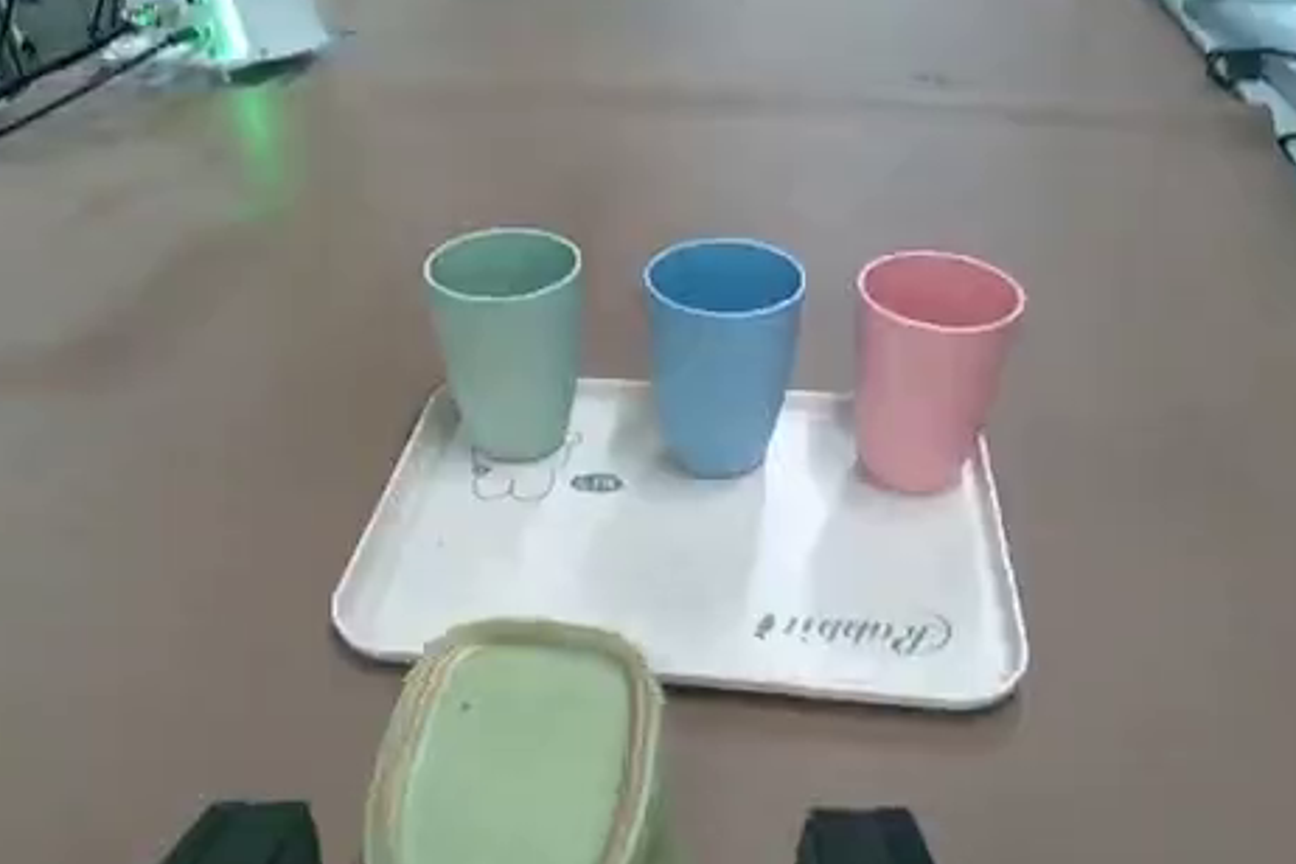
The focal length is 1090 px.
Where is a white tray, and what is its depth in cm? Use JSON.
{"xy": [798, 579], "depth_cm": 51.1}
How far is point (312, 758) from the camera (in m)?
0.433
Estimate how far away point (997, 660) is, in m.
0.467
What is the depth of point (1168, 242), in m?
0.786
